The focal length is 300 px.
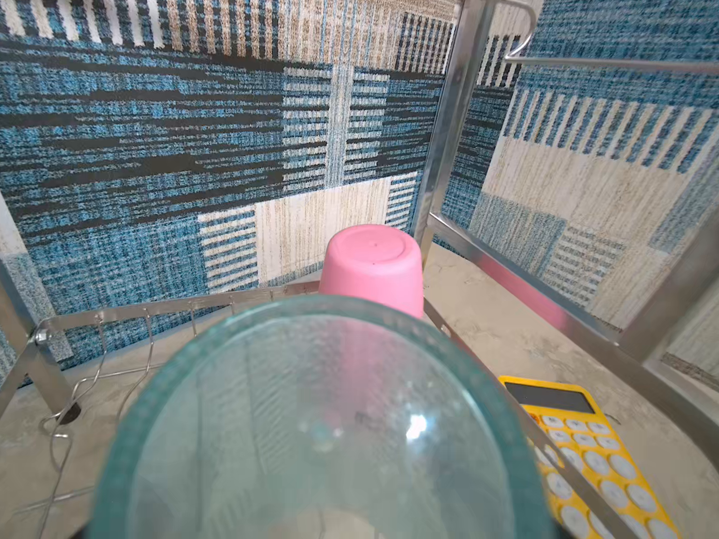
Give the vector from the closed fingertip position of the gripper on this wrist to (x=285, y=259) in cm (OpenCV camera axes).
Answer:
(-9.7, -6.2, 33.3)

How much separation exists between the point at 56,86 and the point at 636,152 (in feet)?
1.940

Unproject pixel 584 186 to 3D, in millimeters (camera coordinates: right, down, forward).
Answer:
(300, -106, 447)

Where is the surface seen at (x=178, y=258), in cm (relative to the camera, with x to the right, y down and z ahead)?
(-20.3, -1.2, 31.4)

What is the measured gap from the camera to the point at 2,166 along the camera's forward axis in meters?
0.190

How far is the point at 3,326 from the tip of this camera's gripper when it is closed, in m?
0.226

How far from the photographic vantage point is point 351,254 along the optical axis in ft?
0.603

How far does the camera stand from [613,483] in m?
0.254

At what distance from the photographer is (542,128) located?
18.01 inches

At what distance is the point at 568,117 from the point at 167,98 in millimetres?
487

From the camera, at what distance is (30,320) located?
0.178 metres

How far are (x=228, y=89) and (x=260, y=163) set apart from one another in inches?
3.07

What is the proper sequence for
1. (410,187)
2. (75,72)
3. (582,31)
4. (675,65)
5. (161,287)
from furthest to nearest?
(410,187), (582,31), (675,65), (161,287), (75,72)

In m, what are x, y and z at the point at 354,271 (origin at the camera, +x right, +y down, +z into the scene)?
(-0.005, 0.001, 0.176)

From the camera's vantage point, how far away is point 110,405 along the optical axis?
0.235m

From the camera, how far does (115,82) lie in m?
0.217

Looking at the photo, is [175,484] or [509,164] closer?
[175,484]

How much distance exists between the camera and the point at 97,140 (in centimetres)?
22.4

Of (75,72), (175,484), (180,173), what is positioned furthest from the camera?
(180,173)

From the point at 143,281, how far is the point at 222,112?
0.611ft

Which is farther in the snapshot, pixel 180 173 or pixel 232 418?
pixel 180 173

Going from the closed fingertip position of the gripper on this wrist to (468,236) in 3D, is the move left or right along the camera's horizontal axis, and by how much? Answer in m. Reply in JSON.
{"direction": "right", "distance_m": 0.092}

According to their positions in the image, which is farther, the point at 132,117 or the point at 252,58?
the point at 252,58

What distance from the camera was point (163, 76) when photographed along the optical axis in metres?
0.239

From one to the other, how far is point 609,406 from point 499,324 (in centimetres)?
11.9

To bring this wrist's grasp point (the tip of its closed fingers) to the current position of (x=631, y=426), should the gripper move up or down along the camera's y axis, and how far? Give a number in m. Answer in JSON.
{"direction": "down", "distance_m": 0.087}

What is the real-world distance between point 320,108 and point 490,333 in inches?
13.11
